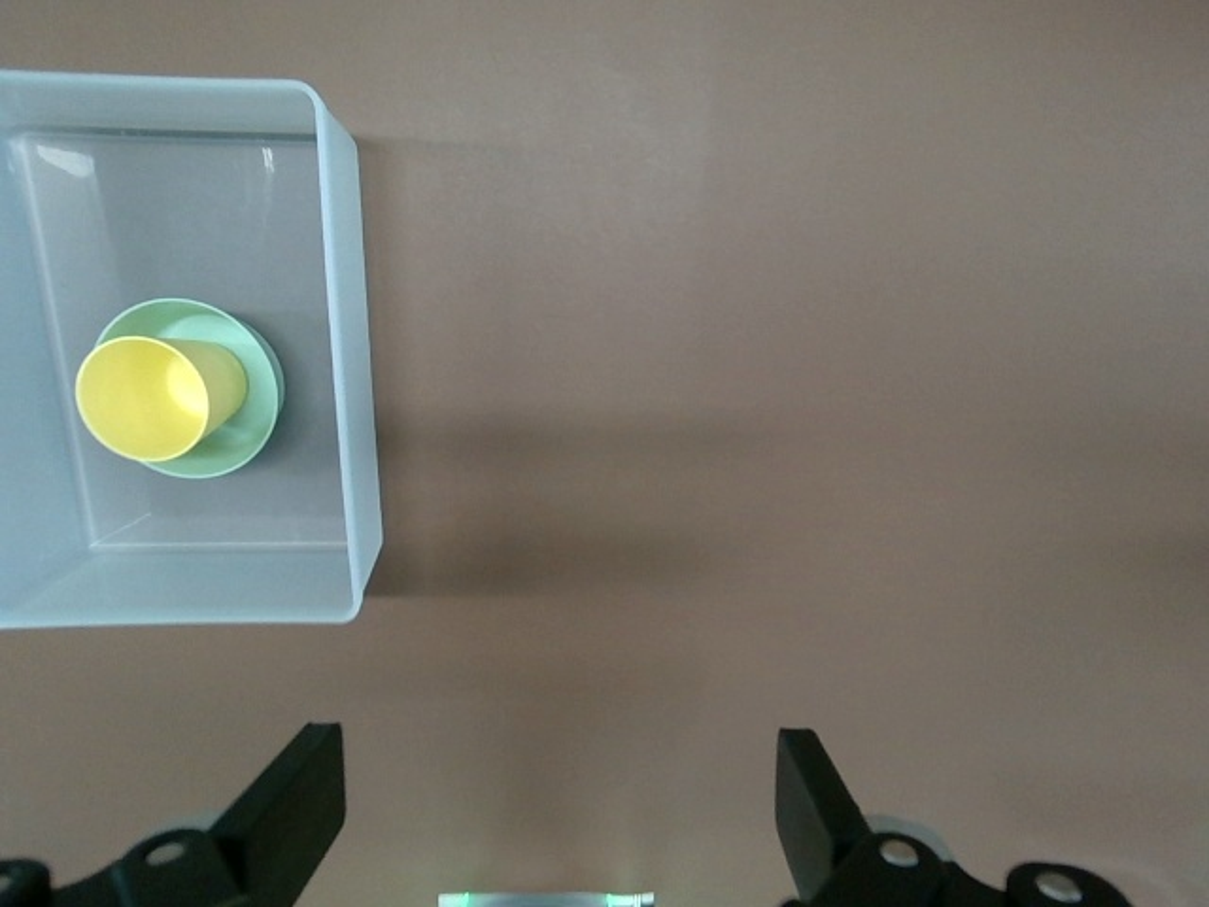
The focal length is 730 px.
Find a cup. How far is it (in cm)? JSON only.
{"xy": [153, 395], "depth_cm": 45.5}
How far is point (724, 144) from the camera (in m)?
0.505
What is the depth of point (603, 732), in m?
0.628
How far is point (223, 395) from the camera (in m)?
0.467
